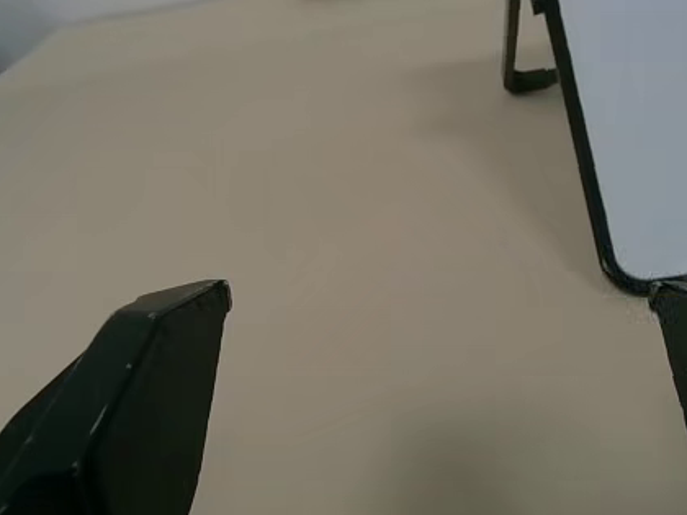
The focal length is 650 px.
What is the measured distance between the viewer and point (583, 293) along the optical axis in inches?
9.17

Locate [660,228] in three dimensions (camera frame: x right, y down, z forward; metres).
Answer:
(0.103, -0.010, 0.204)

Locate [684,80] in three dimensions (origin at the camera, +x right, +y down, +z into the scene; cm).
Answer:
(11.5, -6.0, 21.1)

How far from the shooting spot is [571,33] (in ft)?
0.733

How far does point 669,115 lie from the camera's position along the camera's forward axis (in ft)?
0.688

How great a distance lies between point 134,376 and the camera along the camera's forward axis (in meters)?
0.069

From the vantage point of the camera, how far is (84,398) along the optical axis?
66 mm

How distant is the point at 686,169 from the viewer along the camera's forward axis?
205 mm

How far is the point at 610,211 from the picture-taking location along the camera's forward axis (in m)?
0.209

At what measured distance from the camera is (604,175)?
0.693ft

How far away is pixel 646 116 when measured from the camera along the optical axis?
212 millimetres

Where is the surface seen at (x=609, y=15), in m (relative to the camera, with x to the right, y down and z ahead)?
(0.094, -0.086, 0.221)
